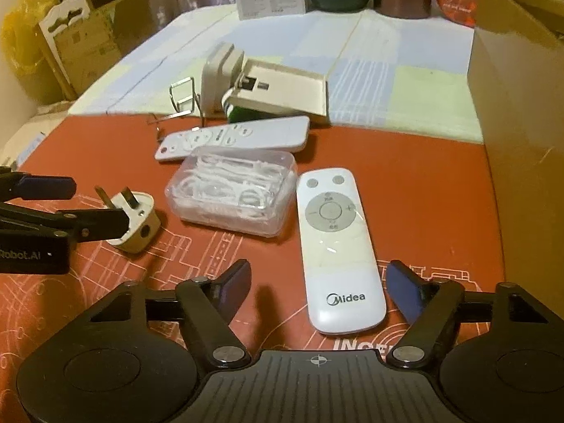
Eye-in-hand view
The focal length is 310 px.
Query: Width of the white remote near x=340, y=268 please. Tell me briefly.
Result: The white remote near x=340, y=268: about 4.0 cm.
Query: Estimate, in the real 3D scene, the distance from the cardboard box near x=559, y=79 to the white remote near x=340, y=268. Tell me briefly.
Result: I get 15.0 cm.
